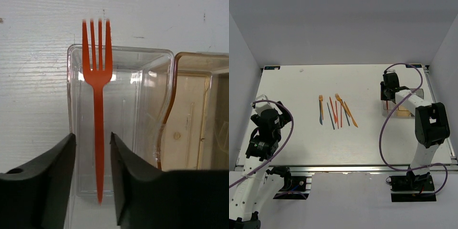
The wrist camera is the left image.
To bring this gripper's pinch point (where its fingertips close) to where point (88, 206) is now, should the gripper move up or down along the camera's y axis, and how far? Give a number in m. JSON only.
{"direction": "down", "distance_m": 0.092}

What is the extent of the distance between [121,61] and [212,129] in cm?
13.3

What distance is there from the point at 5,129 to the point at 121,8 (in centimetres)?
17.8

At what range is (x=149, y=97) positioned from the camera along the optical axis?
0.21 metres

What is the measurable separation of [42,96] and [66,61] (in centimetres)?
4.5

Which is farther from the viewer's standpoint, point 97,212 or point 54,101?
point 97,212

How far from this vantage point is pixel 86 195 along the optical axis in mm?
216

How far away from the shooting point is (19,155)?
199 mm

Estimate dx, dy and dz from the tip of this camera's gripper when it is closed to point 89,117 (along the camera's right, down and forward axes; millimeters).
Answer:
(-11, -15, 57)

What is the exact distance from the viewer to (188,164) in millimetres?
230

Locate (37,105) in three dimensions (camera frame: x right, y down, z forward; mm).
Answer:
(-82, -10, 195)

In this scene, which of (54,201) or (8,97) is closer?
(54,201)

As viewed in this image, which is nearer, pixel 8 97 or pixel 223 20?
pixel 8 97

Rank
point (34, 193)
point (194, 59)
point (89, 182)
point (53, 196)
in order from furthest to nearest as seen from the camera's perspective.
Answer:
point (89, 182)
point (194, 59)
point (53, 196)
point (34, 193)

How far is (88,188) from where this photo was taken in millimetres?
216

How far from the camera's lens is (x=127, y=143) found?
0.22 m

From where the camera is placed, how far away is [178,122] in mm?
222

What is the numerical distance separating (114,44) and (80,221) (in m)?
0.21

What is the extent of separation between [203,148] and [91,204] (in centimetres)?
14.9

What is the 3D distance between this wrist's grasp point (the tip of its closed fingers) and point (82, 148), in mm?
66

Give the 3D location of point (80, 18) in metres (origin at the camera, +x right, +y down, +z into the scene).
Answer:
(-0.035, -0.100, 0.191)

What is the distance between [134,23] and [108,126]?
114mm

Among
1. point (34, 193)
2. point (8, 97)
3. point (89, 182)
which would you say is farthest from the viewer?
point (89, 182)

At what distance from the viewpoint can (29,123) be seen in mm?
196

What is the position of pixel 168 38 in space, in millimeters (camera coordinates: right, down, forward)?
(58, -83, 208)

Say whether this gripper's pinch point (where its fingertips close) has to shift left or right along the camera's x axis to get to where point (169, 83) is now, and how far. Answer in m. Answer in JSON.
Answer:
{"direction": "right", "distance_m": 0.060}

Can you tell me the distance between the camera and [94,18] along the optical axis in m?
0.19
